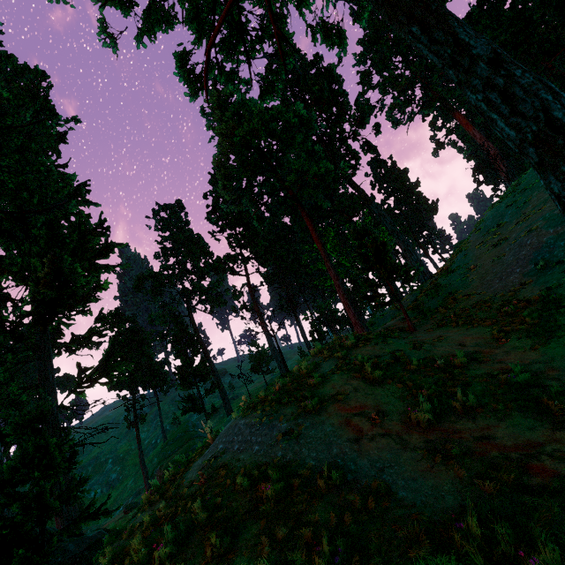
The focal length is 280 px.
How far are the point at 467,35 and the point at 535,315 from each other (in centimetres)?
991

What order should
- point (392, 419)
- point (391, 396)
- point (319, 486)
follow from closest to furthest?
point (319, 486) < point (392, 419) < point (391, 396)

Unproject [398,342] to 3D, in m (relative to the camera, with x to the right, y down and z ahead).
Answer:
(4.67, 2.40, 11.36)

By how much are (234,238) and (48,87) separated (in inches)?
956

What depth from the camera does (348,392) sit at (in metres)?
7.68

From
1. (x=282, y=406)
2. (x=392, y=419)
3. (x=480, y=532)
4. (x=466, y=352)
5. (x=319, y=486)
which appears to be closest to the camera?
(x=480, y=532)

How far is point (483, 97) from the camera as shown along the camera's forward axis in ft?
10.7

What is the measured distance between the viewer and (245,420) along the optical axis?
855 cm

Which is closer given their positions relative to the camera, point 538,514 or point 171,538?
point 538,514

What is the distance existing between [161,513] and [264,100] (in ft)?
40.0

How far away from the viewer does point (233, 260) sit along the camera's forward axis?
3809 cm

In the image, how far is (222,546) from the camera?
184 inches

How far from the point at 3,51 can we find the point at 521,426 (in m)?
45.7

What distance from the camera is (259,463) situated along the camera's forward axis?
21.4 feet

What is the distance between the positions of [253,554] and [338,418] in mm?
3189

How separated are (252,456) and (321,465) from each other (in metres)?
2.06

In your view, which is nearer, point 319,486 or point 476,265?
point 319,486

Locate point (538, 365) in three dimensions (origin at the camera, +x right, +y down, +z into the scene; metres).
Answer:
(6.60, 2.13, 7.30)

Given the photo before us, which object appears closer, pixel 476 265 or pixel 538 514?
pixel 538 514

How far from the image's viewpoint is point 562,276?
34.5 feet

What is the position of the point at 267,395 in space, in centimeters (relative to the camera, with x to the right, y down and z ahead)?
(-49, 361, 898)

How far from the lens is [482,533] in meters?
3.36

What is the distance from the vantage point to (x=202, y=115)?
75.3ft
